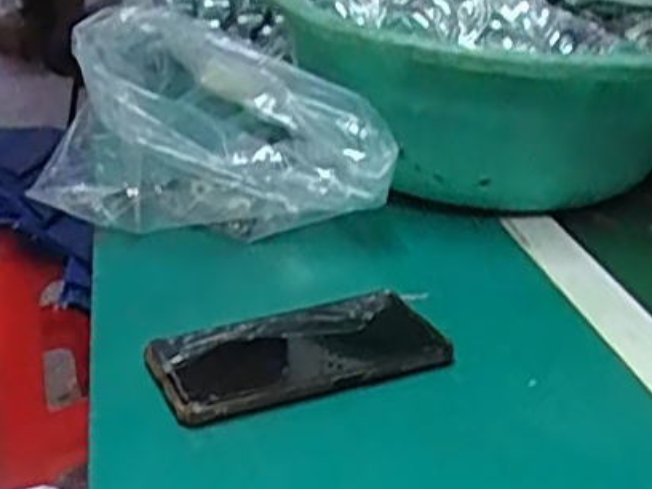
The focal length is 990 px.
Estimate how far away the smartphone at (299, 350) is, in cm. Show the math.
Edge pixels: (157, 387), (435, 327)
True size parallel to the image plane ≈ 16.0 cm
Apparent size = √((435 − 157)² + (387 − 327)²) = 284 px
Distance from the camera = focal length × true size ÷ apparent size = 990 × 16.0 ÷ 284 = 55.8 cm
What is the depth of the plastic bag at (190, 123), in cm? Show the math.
Edge pixels: (76, 60), (398, 151)
True size parallel to the image plane ≈ 23.8 cm
Apparent size = √((398 − 76)² + (151 − 60)²) = 335 px
Distance from the camera = focal length × true size ÷ apparent size = 990 × 23.8 ÷ 335 = 70.3 cm
